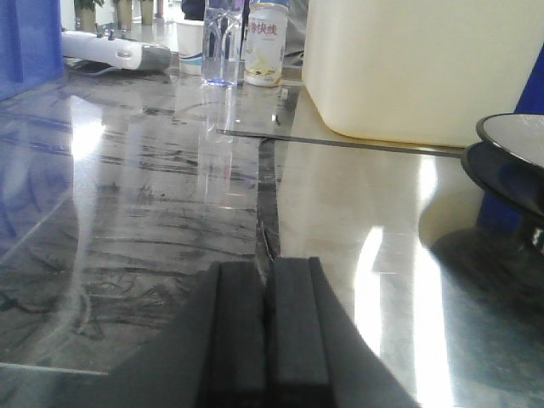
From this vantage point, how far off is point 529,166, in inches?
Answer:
About 10.1 in from the camera.
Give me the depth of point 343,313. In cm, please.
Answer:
8.7 cm.
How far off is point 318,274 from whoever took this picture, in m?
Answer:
It's about 0.098 m away.
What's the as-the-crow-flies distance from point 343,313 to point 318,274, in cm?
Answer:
~1.3 cm
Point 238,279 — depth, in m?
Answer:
The camera is 0.099 m from point 238,279.
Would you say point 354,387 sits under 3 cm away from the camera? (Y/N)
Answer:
N.
